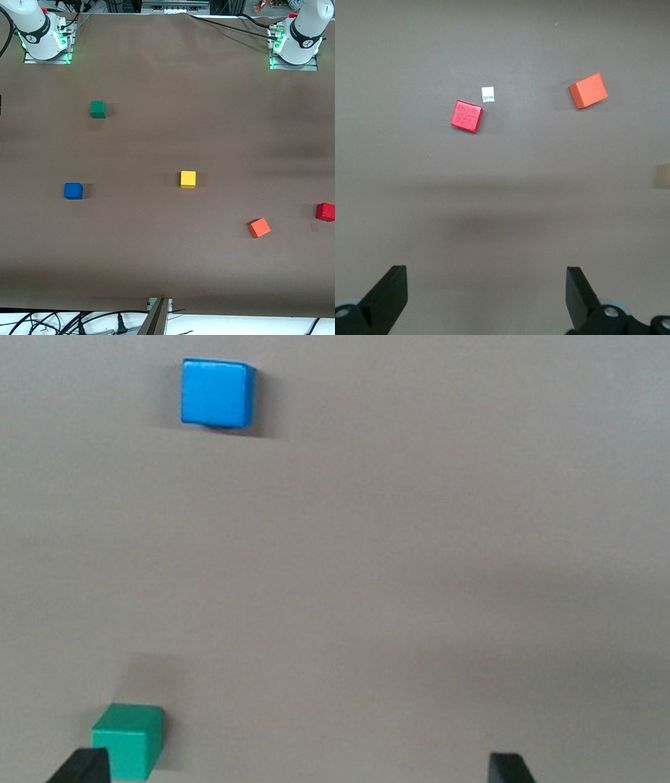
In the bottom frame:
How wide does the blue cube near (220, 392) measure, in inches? 2.3 inches
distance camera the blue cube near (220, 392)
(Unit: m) 0.500 metres
